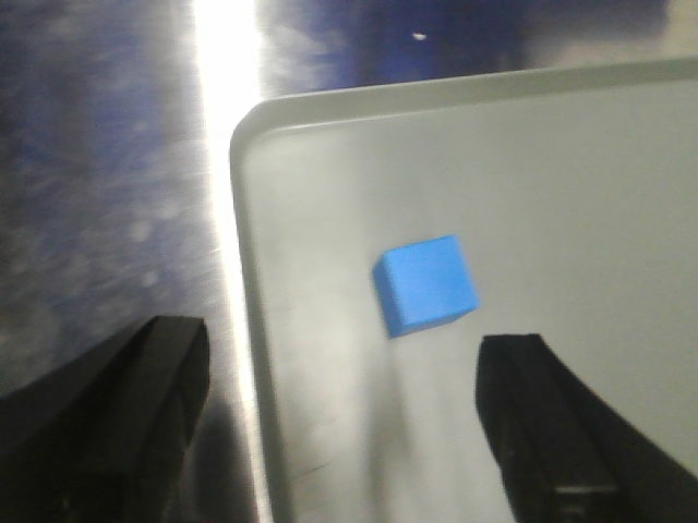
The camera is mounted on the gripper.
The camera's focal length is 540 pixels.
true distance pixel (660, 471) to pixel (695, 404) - 25.6 cm
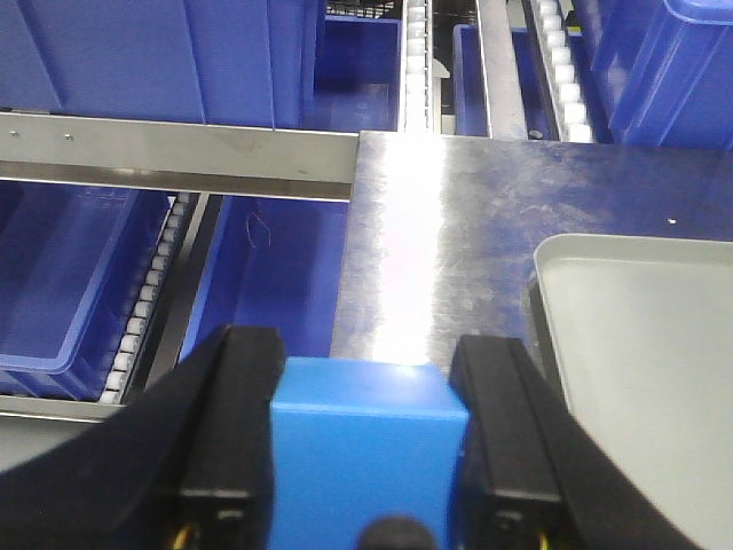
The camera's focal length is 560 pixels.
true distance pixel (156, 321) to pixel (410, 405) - 106.6 cm
